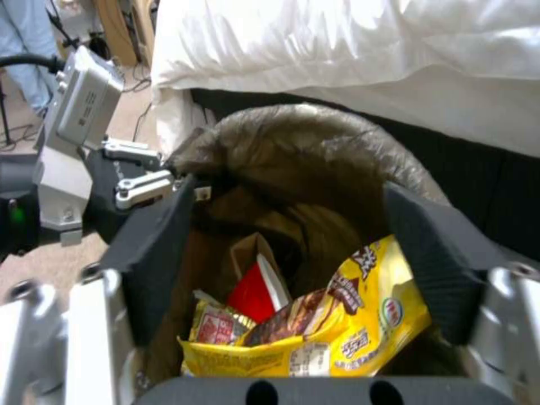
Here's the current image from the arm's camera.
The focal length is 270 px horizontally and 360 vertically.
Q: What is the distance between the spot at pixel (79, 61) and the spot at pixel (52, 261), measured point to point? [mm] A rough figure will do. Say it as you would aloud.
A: nine hundred eighty-six millimetres
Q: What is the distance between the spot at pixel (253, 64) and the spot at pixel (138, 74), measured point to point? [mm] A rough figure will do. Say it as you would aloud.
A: two thousand ten millimetres
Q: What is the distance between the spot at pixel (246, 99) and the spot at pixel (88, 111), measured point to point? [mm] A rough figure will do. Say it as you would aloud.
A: six hundred forty-five millimetres
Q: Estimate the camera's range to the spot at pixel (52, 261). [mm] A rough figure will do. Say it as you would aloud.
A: nine hundred eighteen millimetres
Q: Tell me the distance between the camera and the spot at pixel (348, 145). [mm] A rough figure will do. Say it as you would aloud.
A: one hundred seventy-five millimetres
